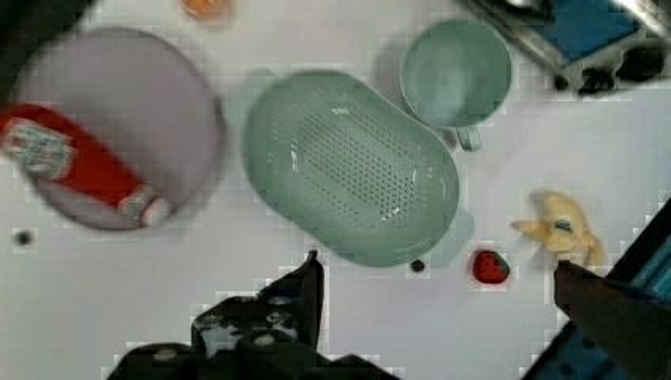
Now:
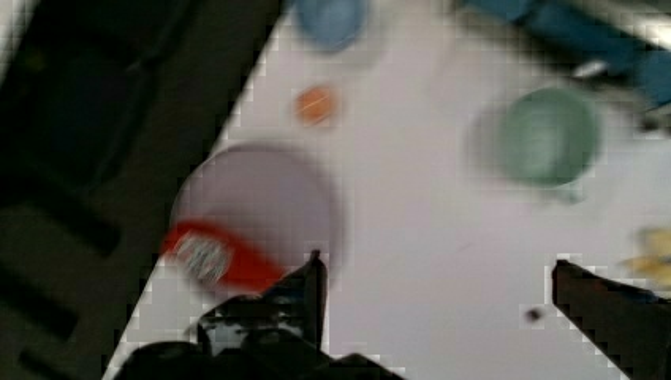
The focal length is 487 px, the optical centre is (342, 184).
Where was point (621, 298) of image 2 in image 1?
on the gripper
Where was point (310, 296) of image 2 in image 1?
on the gripper
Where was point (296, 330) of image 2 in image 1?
on the gripper
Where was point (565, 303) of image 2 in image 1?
on the gripper
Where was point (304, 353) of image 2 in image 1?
on the gripper
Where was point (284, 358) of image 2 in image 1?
on the gripper
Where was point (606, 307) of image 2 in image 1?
on the gripper
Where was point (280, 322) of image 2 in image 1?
on the gripper
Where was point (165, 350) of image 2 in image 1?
on the gripper
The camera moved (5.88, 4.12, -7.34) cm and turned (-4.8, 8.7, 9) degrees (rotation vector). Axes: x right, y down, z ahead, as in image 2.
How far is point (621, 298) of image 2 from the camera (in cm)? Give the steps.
Same point in image 1: it moves with the camera, so can't triangulate
Depth by eye ≈ 13.5 cm
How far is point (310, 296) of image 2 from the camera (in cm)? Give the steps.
Same point in image 1: it moves with the camera, so can't triangulate
Depth by eye ≈ 12.6 cm
